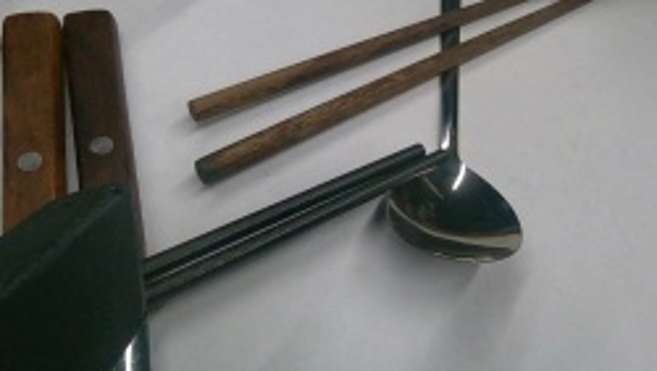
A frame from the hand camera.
the point at (545, 3) depth value - 24.7 cm
the spoon at (453, 206) depth value - 15.8 cm
more remote of the point at (434, 338) and the point at (458, 182) - the point at (458, 182)
the spoon at (453, 206) → the point at (69, 214) length - 10.7 cm
the point at (180, 180) depth value - 16.7 cm
the point at (72, 59) camera depth - 17.6 cm
nearer item, the point at (69, 214) vs the point at (158, 277) - the point at (69, 214)
